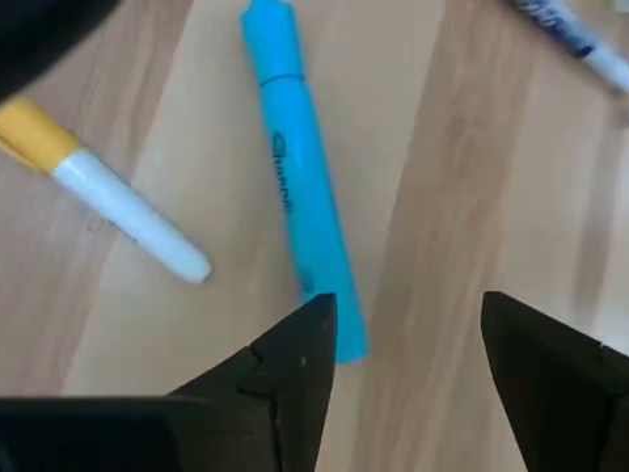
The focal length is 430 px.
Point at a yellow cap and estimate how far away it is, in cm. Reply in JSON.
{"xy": [32, 134], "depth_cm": 11.6}
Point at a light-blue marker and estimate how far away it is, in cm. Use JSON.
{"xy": [296, 171], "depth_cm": 13.5}
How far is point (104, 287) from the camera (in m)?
0.130
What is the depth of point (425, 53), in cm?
16.8
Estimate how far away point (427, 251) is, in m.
0.165
